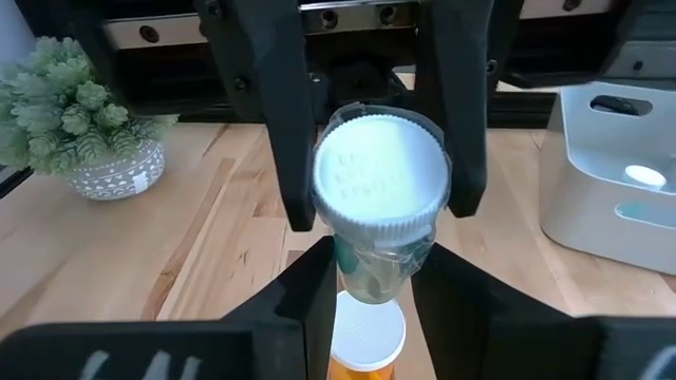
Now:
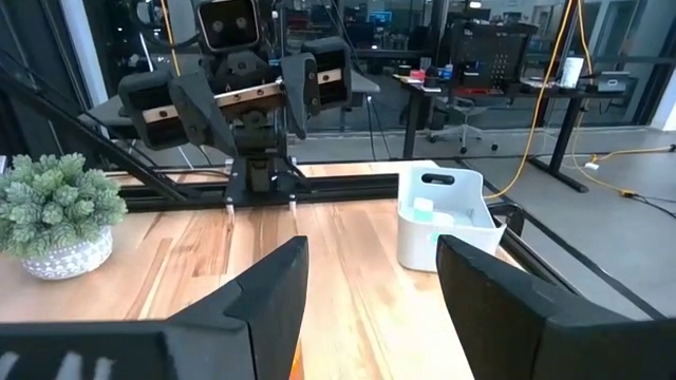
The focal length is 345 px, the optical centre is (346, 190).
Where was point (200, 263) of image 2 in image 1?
[264, 198]
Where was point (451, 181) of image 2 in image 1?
[647, 109]
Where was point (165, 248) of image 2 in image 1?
[225, 172]
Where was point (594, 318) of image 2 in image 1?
on the gripper
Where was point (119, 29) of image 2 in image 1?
out of view
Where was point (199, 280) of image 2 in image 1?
[260, 221]
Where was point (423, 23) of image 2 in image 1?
out of view
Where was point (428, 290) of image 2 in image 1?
[595, 289]
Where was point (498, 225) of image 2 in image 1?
out of view
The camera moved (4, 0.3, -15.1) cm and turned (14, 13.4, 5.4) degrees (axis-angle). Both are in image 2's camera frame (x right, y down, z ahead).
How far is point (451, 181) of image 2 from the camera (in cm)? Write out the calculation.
In image 1: (647, 109)
Lens distortion: small
Without the rotation = (647, 109) rotated by (-14, -13.4, -5.4) degrees = (517, 181)
Parallax in x = 517 − 451 = 66 px
Pixels from centre = 517 − 346 = 171 px
Depth = (focal length × move right − pixels from centre × move ahead) / parallax = (345 × 4 − 171 × (-15.1)) / 66 = (1380 − (-2582.1)) / 66 = 3962.1 / 66 = 60.0 cm
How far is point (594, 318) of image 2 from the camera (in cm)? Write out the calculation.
In image 1: it moves with the camera, so can't triangulate
Estimated depth ≈ 5.8 cm
